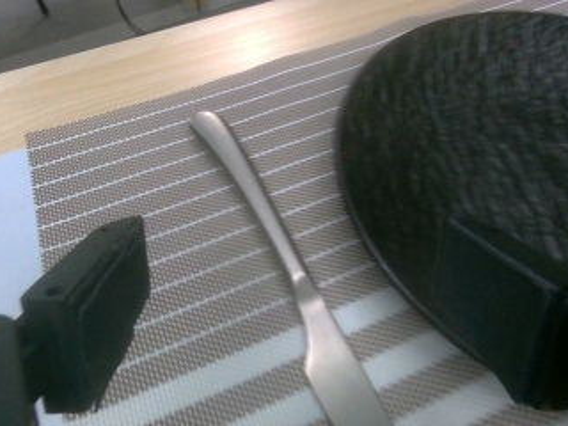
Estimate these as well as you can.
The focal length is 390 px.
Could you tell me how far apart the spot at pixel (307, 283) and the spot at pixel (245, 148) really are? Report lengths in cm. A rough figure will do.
Roughly 8 cm
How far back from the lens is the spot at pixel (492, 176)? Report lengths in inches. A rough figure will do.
Roughly 7 in
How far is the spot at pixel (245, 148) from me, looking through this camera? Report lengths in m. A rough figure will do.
Roughly 0.20 m
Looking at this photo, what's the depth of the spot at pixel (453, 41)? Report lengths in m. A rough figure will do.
Roughly 0.22 m
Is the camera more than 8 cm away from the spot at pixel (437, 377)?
Yep
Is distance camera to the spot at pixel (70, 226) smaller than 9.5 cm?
Nope
